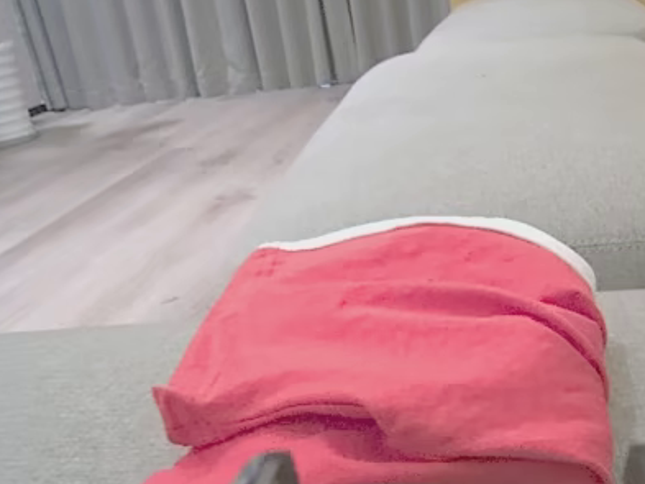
Question: Work out how far the spot at [512, 419] is from the spot at [99, 279]. Measure in centimeters.
Answer: 162 centimeters.

Question: Work out how far the spot at [146, 33] is from the spot at [18, 401]. Measure in centimeters.
Answer: 376 centimeters.

Question: Work out how far the spot at [524, 50] is from the spot at [169, 186]. Measure in centimeters.
Answer: 135 centimeters.

Question: In this picture, how far from the camera is the spot at [169, 186], in centimeters?
Answer: 245 centimeters.

Question: quick q: the spot at [517, 273] under 70 centimeters from the cam? Yes or no?
Answer: Yes.

Question: Work out how far the spot at [18, 401] is from the camera's viewpoint. Measure in centimeters.
Answer: 39 centimeters.

